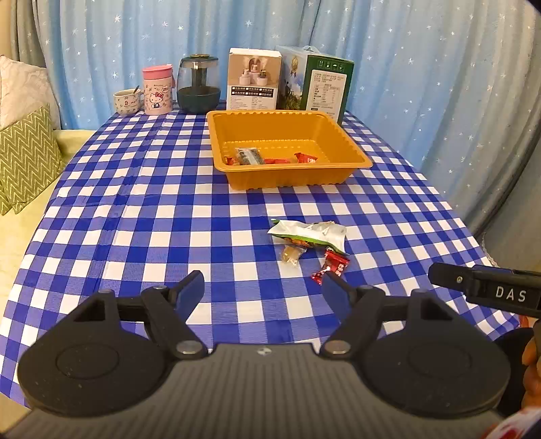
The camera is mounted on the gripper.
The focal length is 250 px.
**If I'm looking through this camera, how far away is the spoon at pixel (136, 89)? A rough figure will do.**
Approximately 60 cm

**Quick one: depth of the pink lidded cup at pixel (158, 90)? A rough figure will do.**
Approximately 60 cm

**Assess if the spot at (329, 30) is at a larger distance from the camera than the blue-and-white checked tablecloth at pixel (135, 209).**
Yes

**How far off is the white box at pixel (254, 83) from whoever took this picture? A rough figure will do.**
Approximately 59 cm

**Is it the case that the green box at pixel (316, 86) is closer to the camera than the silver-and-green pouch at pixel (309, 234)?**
No

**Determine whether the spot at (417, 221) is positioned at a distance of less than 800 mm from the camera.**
Yes

